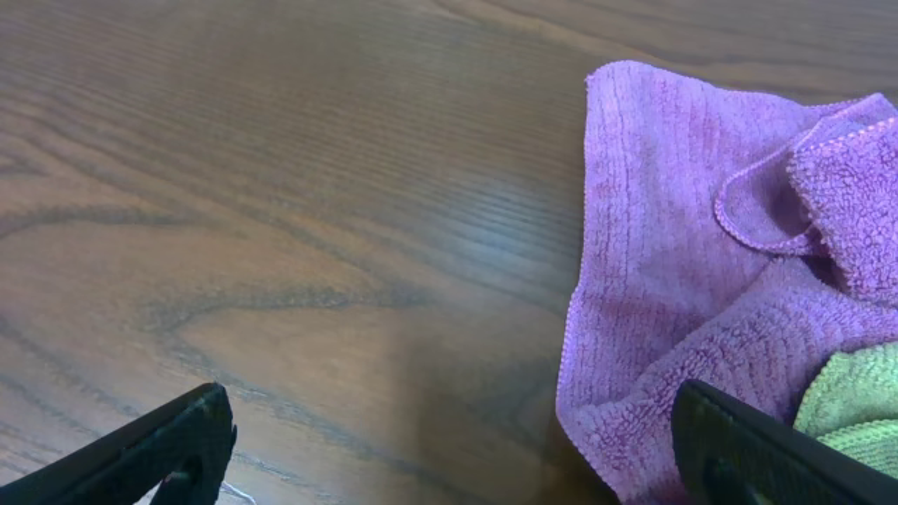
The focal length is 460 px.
To grasp the green cloth at (856, 400), the jaws have to slide right.
The straight-line distance between the gripper tips and the purple cloth at (702, 267) is 16 cm.
To be level with the green cloth at (856, 400), the gripper must still advance 5 cm.
